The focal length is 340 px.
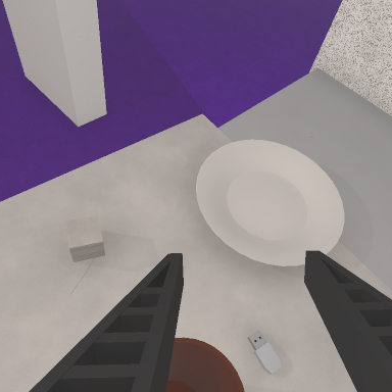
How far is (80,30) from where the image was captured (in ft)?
3.758

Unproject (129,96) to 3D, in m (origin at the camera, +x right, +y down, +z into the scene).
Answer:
(-0.303, -0.455, 1.585)

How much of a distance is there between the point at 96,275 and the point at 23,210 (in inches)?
3.92

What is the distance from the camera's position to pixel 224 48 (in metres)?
1.949

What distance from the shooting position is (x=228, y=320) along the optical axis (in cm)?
30.5

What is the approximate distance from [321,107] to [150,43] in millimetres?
1575

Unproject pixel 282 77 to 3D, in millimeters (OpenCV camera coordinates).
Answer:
(482, -658, 1866)

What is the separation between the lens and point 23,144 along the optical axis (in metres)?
1.338

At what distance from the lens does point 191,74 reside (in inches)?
69.02

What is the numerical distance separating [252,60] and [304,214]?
1.744 meters

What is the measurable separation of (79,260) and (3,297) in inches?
2.47

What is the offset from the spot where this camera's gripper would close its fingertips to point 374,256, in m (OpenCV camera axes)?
(0.181, 0.041, 0.239)

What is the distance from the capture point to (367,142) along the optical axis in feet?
1.581

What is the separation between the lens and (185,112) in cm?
157.7

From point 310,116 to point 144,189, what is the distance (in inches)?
11.04

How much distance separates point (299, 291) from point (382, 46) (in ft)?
1.302

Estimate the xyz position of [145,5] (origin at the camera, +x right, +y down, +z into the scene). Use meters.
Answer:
(-0.303, -1.152, 2.089)

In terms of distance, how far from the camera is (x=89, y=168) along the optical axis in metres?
0.382

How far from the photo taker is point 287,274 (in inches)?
13.34
